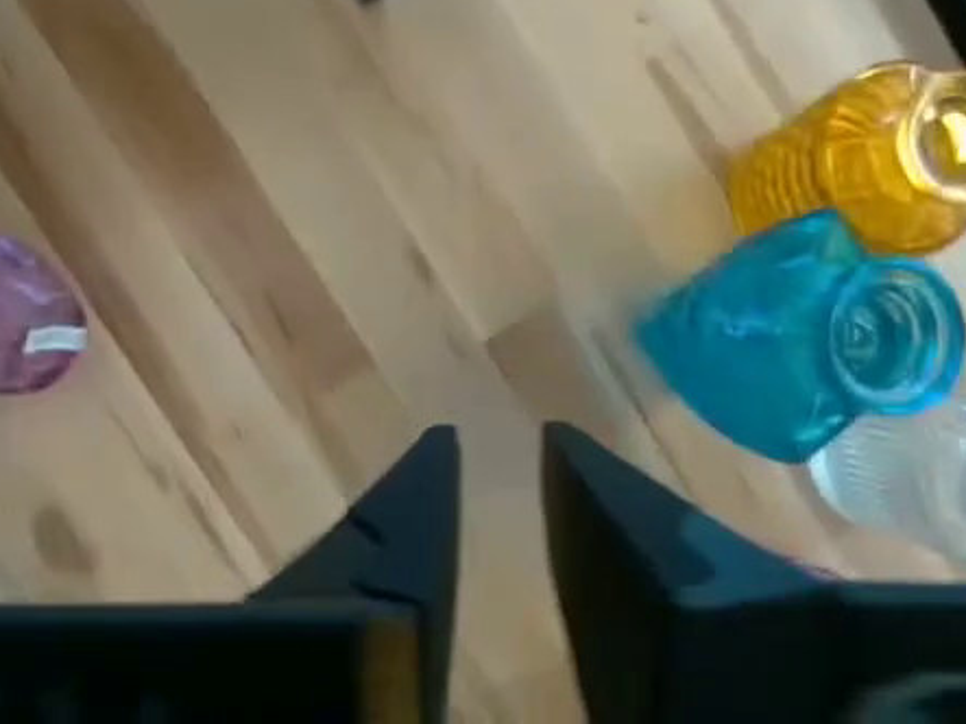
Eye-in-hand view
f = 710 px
If a crop mistakenly cut the amber-yellow vase out of the photo, which half was kept, right or left?
Answer: Left
Which side should I shove the amber-yellow vase from, left or right, so it slides out of the frame across the more distant side edge?
Answer: Right
